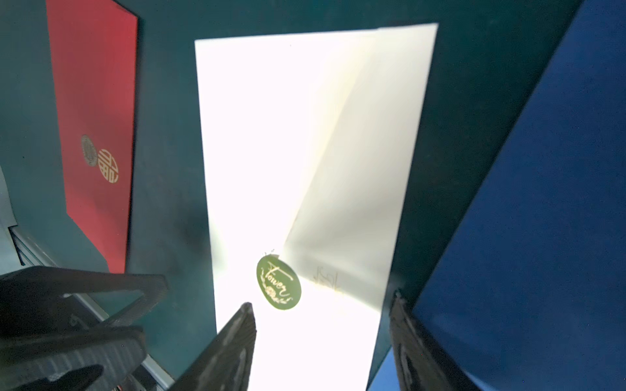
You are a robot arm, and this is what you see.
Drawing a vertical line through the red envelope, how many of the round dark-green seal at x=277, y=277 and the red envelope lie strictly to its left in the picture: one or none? none
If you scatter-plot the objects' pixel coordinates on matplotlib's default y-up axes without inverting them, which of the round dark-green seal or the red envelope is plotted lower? the red envelope
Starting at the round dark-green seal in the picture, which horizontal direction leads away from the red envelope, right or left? right
